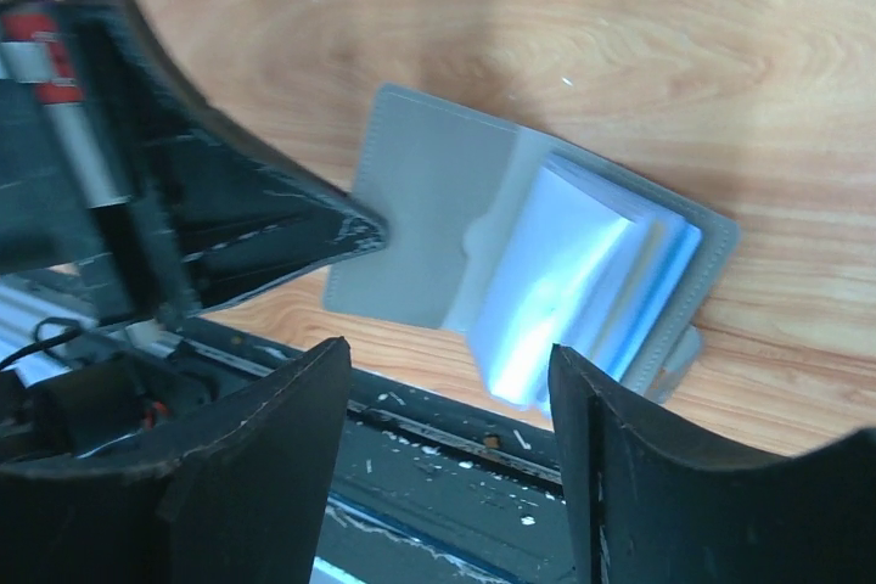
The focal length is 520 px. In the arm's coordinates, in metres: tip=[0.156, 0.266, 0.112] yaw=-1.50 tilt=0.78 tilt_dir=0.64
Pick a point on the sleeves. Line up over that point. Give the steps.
Sleeves: at (565, 285)
Where the gripper would land: (535, 298)
Offset right in the picture ≈ 0.012 m
Offset up in the picture ≈ 0.007 m
Picture right, in the arm's axes = (cos(yaw), sin(yaw)) = (cos(-1.50), sin(-1.50)) = (0.071, -0.997)
Picture up, in the arm's axes = (-sin(yaw), cos(yaw)) = (0.997, 0.071)
Move = offset right × picture right + offset up × picture up = 0.012 × (0.071, -0.997) + 0.007 × (0.997, 0.071) = (0.008, -0.011) m
New position = tip + move = (0.156, 0.266) + (0.008, -0.011) = (0.164, 0.255) m
Length of the move = √(0.008² + (-0.011)²) = 0.014 m
Lined up to begin with (within 0.02 m)? 0.014 < 0.02, so yes
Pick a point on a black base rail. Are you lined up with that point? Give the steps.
Black base rail: at (469, 470)
Where the gripper would land: (535, 298)
Offset right in the picture ≈ -0.051 m
Offset up in the picture ≈ -0.113 m
Picture right, in the arm's axes = (cos(yaw), sin(yaw)) = (cos(-1.50), sin(-1.50)) = (0.071, -0.997)
Picture up, in the arm's axes = (-sin(yaw), cos(yaw)) = (0.997, 0.071)
Move = offset right × picture right + offset up × picture up = -0.051 × (0.071, -0.997) + (-0.113) × (0.997, 0.071) = (-0.116, 0.043) m
New position = tip + move = (0.156, 0.266) + (-0.116, 0.043) = (0.040, 0.309) m
Length of the move = √((-0.116)² + 0.043²) = 0.124 m
Lined up (within 0.02 m)? 0.124 ≥ 0.02, so no
